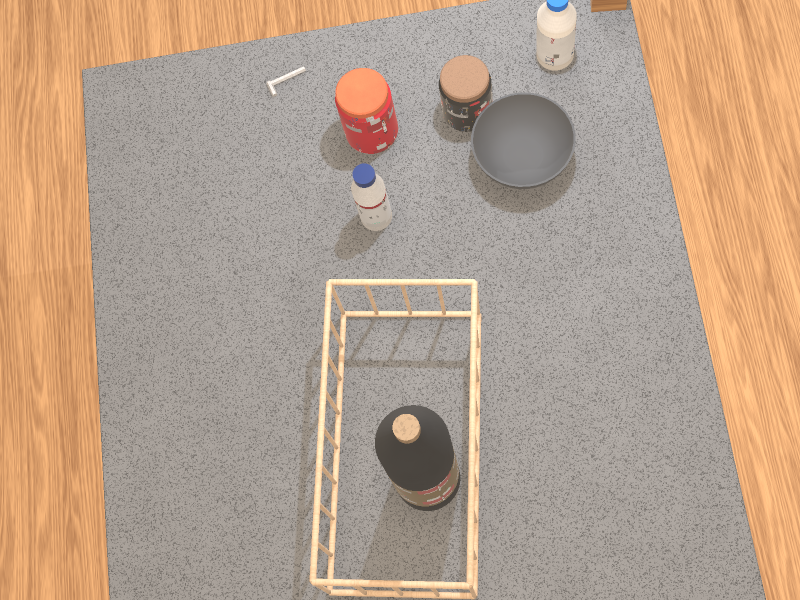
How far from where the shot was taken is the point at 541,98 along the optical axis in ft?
5.714

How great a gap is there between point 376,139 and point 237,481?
1.707 feet

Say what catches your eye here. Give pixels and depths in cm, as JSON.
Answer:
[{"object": "bottle", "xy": [556, 34], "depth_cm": 171.8}]

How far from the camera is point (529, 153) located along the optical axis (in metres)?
1.771

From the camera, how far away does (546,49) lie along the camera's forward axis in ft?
5.788

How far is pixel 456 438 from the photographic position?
65.01 inches

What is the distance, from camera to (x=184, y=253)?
1778 millimetres

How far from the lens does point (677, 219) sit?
172.0 centimetres

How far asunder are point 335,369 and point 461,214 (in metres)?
0.304

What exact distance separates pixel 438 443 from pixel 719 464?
43.5 centimetres

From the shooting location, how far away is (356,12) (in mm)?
2940

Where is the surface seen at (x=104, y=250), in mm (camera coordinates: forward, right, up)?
(1792, -433, 73)

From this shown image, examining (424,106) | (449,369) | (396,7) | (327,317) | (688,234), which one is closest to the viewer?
(327,317)

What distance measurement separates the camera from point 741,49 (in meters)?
2.808

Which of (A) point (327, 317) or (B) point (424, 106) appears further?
(B) point (424, 106)

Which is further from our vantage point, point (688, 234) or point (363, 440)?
point (688, 234)

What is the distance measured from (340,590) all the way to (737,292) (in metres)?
1.366

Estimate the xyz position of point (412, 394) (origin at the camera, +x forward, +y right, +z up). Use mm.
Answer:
(1677, 17, -130)
